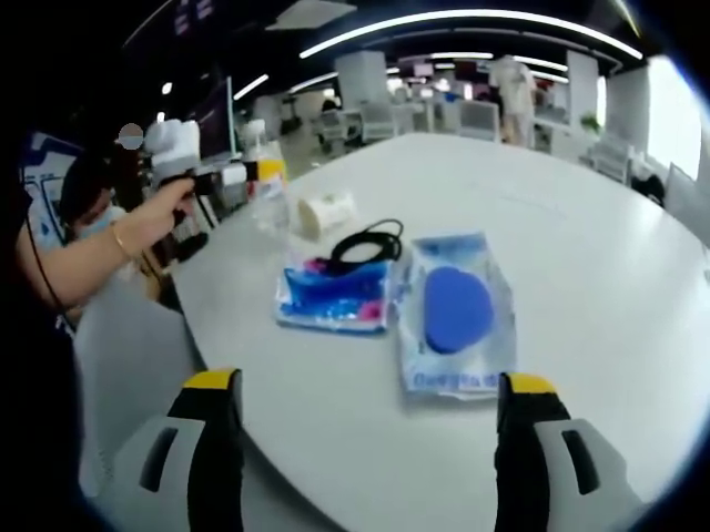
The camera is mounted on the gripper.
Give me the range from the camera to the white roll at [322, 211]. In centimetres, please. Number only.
35.9
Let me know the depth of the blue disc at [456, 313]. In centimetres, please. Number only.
22.6
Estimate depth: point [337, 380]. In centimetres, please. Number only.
20.4
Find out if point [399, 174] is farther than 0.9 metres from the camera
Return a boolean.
False
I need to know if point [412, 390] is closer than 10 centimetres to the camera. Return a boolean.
False
